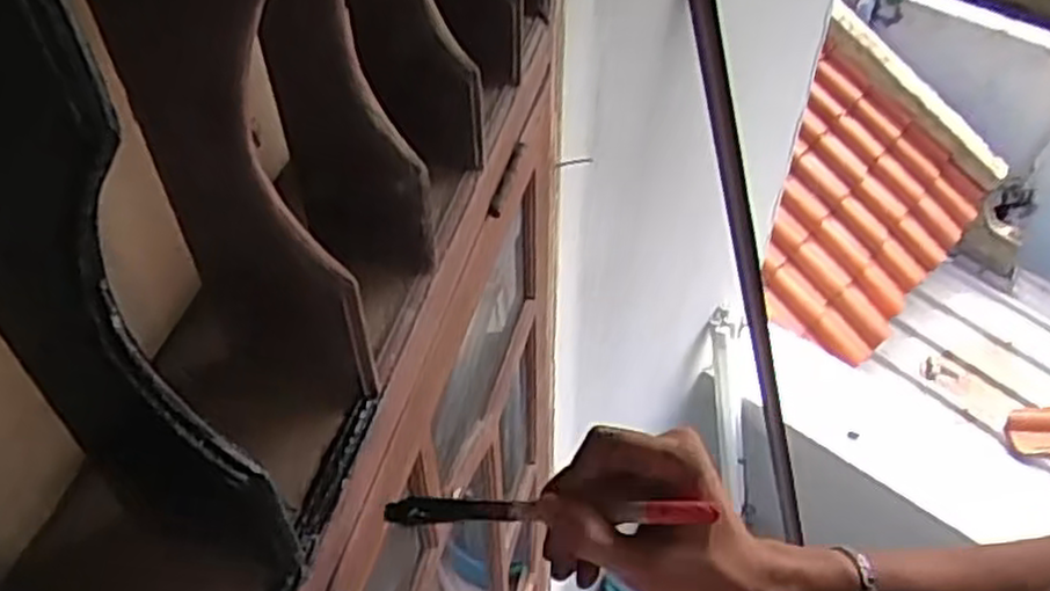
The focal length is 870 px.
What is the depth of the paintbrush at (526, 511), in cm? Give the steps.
Edges: (384, 511), (719, 511)
True size across the view ≈ 16.6 cm
Apparent size = 719 - 384 = 335 px
Distance from the camera = focal length × true size / apparent size = 870 × 16.6 / 335 = 43.1 cm
